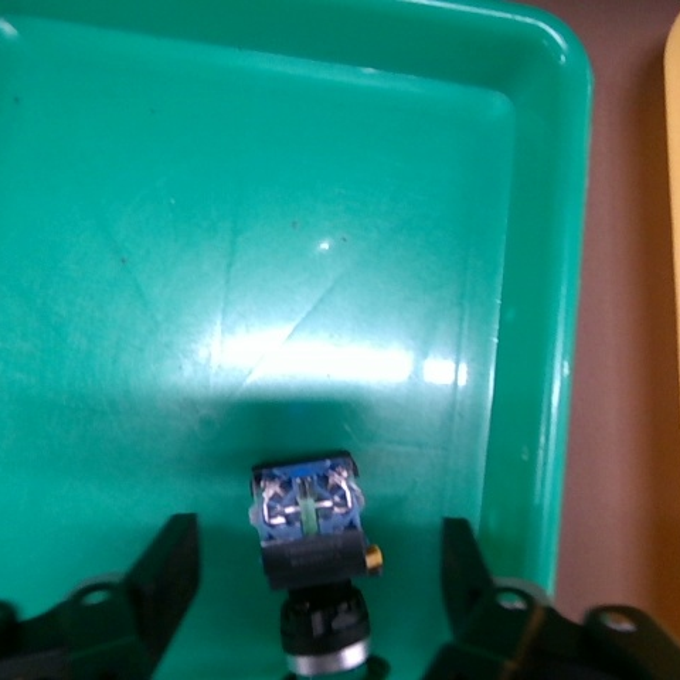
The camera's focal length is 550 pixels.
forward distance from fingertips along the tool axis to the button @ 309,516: 1.1 centimeters
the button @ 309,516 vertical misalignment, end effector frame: up 0.3 centimeters
